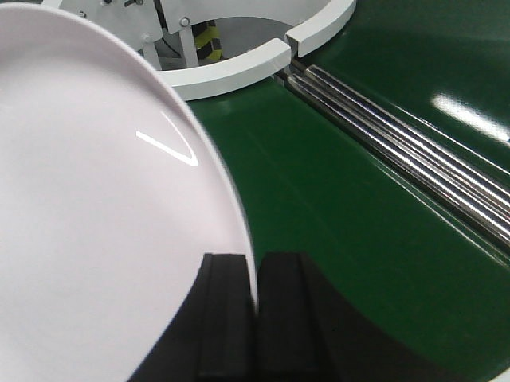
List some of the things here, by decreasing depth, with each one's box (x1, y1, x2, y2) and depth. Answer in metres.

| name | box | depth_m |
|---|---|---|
| white curved plastic part | [286, 0, 356, 57] | 0.654 |
| white curved plastic part | [160, 39, 291, 99] | 0.622 |
| metal rail | [285, 63, 510, 252] | 0.491 |

